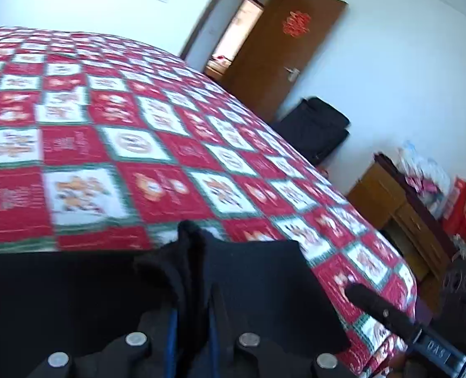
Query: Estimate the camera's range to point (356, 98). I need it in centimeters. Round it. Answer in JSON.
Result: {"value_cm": 207}
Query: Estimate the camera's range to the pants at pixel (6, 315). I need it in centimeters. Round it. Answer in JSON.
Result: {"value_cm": 8}
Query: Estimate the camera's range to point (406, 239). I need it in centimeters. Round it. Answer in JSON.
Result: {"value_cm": 134}
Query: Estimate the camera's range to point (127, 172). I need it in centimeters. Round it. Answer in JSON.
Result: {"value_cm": 27}
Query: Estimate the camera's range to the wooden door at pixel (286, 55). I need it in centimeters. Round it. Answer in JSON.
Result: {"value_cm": 240}
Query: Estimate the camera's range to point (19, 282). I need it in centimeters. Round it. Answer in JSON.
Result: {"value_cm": 10}
